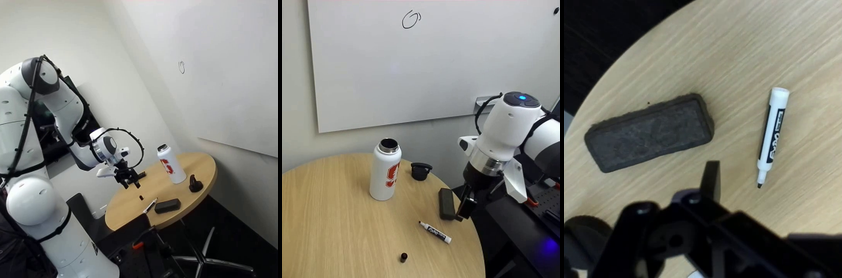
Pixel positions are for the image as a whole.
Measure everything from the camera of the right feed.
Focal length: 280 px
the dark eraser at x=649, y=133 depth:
28 centimeters
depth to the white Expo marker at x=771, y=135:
30 centimeters
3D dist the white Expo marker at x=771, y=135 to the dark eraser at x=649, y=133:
12 centimeters
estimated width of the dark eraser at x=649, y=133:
5 centimeters
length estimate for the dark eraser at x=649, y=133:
13 centimeters
